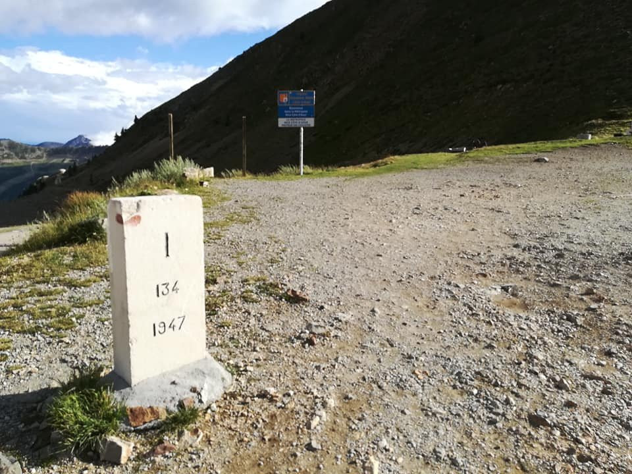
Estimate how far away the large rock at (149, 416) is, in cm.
290.2
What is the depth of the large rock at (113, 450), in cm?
266.6
